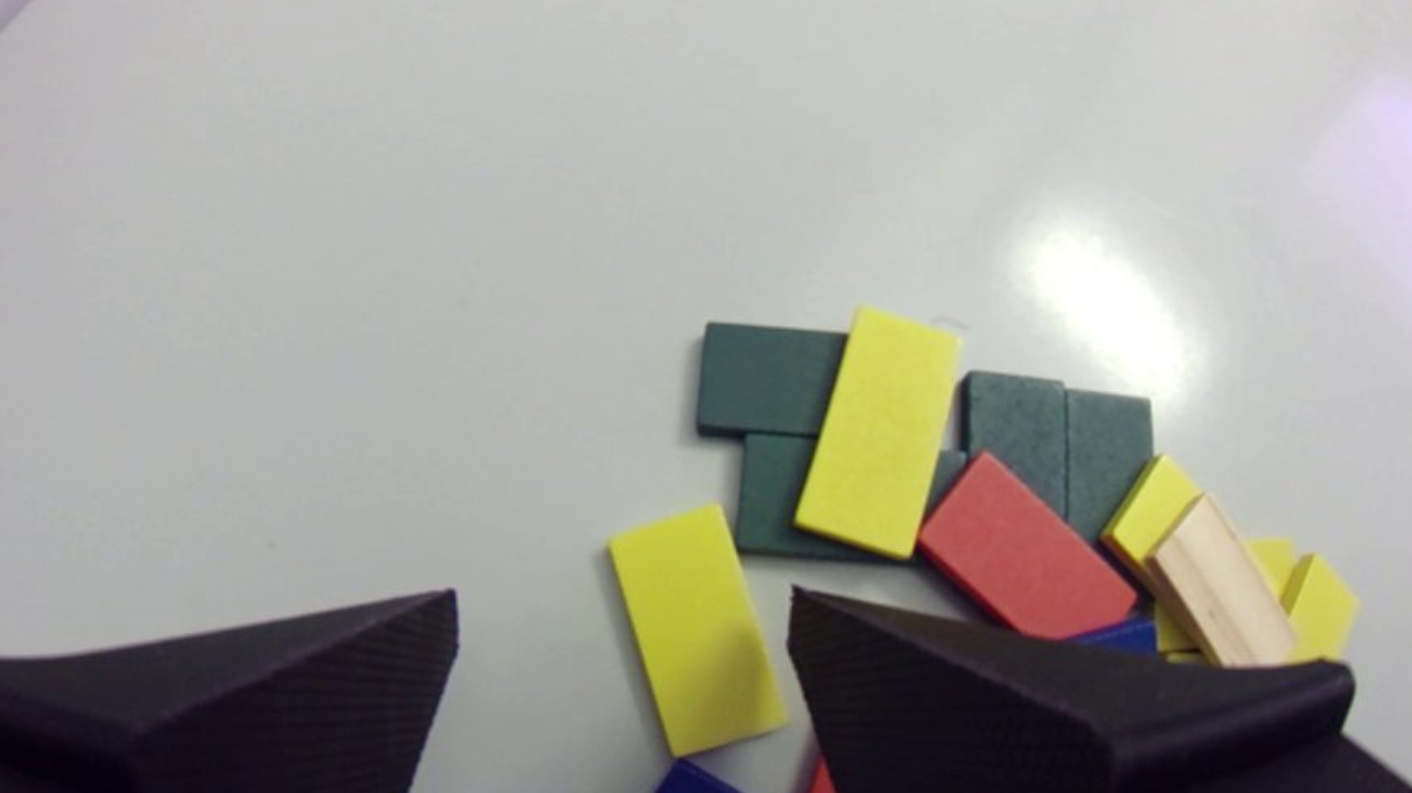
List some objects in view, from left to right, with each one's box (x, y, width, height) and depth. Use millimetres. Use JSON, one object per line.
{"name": "yellow block", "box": [609, 506, 178, 251], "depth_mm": 125}
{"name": "dark green block", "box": [695, 323, 151, 113], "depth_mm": 136}
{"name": "dark green block", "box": [733, 432, 233, 131], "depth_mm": 131}
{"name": "yellow block", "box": [795, 308, 165, 252], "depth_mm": 122}
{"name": "red block", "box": [917, 452, 219, 188], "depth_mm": 116}
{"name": "dark green block", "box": [960, 370, 108, 146], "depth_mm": 125}
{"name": "dark green block", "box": [1064, 390, 90, 153], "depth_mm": 121}
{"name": "blue block", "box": [1072, 615, 87, 41], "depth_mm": 98}
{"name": "yellow block", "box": [1100, 455, 101, 121], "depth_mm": 111}

